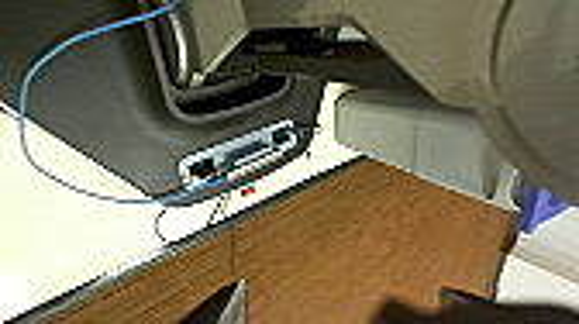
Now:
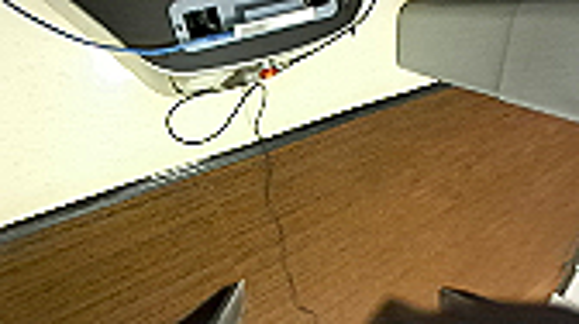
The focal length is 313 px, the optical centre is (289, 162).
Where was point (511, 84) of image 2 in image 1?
[425, 165]
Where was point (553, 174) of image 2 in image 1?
[467, 211]
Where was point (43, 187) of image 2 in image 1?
[16, 291]
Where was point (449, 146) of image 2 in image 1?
[384, 200]
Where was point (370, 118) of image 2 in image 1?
[318, 187]
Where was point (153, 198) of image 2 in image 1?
[126, 285]
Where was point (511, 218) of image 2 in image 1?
[440, 253]
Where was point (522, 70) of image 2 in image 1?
[429, 157]
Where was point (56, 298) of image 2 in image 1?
out of view
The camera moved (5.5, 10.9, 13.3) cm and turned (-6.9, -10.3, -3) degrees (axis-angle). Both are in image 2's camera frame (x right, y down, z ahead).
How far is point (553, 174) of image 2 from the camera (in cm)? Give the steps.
Same point in image 1: (467, 211)
Lens distortion: small
With the camera's turn undone = (467, 211) rotated by (6.9, 10.3, 3) degrees = (545, 189)
Disparity in y = 189 − 174 = 15 px
Pixels from centre = 189 − 162 = 27 px
Depth = (focal length × move down − pixels from centre × move ahead) ÷ disparity = (313 × 10.9 − 27 × 13.3) ÷ 15 = (3411.7 − 359.1) ÷ 15 = 3052.6 ÷ 15 = 203.5 cm
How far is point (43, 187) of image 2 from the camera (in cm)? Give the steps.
Same point in image 1: (16, 291)
Lens distortion: small
With the camera's turn undone = (16, 291) rotated by (6.9, 10.3, 3) degrees = (105, 225)
Disparity in x = 105 − 43 = 62 px
Pixels from centre = 105 − 289 = -184 px
Depth = (focal length × move right − pixels from centre × move ahead) ÷ disparity = (313 × 5.5 − (-184) × 13.3) ÷ 62 = (1721.5 − (-2447.2)) ÷ 62 = 4168.7 ÷ 62 = 67.2 cm
